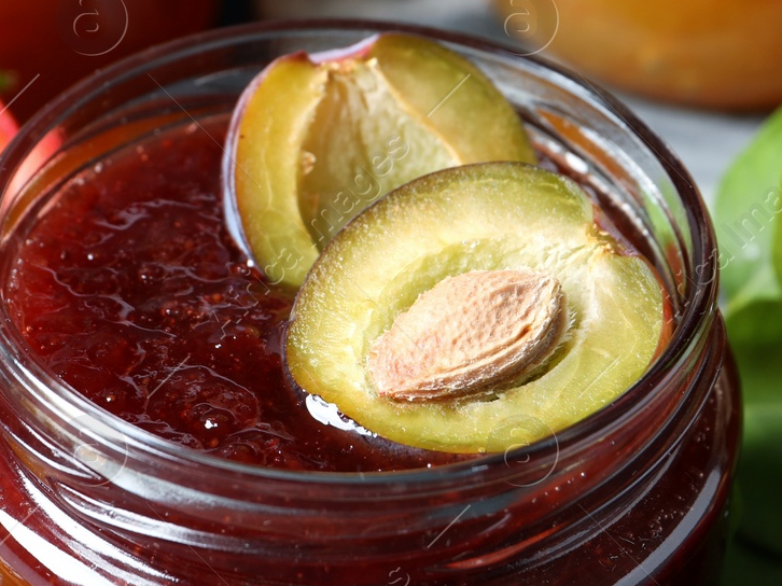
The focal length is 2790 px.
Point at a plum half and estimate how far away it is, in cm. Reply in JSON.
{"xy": [476, 310], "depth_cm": 27.2}
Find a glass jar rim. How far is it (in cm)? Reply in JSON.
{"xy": [323, 482], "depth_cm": 25.6}
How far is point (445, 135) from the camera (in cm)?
29.3
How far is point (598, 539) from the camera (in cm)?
27.2
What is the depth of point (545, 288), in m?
0.274
